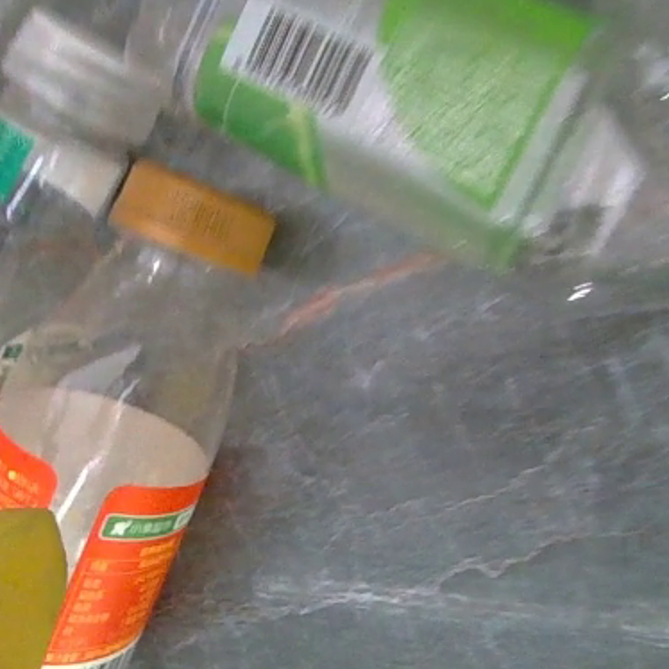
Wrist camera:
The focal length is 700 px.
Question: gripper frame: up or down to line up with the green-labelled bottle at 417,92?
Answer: Up.

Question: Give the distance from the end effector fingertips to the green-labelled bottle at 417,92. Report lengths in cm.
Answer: 8.4 centimetres.

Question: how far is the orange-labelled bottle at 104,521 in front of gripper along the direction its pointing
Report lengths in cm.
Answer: 5.6 centimetres.

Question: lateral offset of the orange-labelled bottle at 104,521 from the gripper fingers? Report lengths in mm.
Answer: 69 millimetres to the left.

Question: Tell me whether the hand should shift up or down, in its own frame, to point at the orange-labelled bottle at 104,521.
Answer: Down.

